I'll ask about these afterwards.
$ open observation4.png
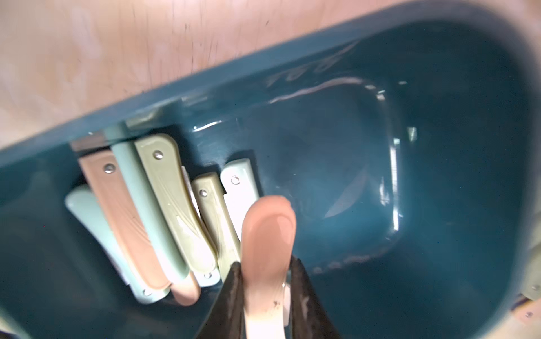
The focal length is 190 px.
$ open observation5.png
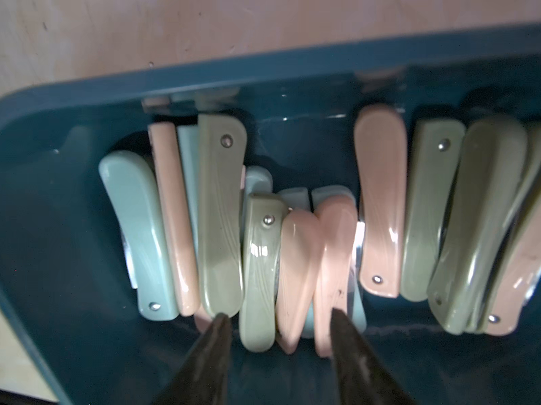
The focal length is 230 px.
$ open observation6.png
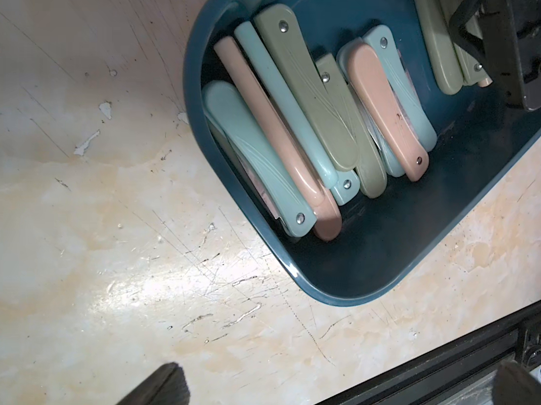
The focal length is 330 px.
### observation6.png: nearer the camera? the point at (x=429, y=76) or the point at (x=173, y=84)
The point at (x=173, y=84).

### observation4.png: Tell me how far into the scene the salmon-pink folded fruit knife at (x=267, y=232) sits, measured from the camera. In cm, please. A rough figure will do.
8 cm.

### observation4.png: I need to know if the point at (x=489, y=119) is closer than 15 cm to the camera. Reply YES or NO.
YES.

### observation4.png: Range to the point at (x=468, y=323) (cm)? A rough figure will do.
10 cm.

